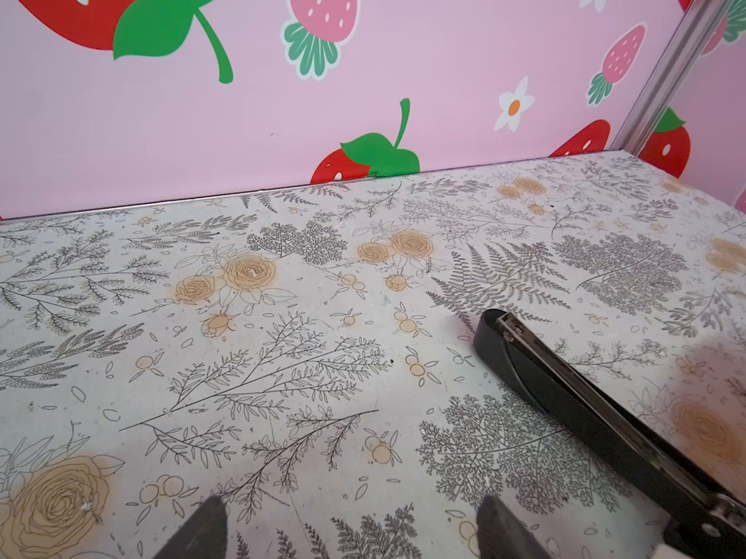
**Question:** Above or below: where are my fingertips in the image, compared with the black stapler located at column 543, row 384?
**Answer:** below

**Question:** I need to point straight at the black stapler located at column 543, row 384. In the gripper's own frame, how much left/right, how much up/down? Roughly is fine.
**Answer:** 5 inches right, 2 inches down

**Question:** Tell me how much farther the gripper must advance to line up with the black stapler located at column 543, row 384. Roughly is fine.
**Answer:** about 4 inches

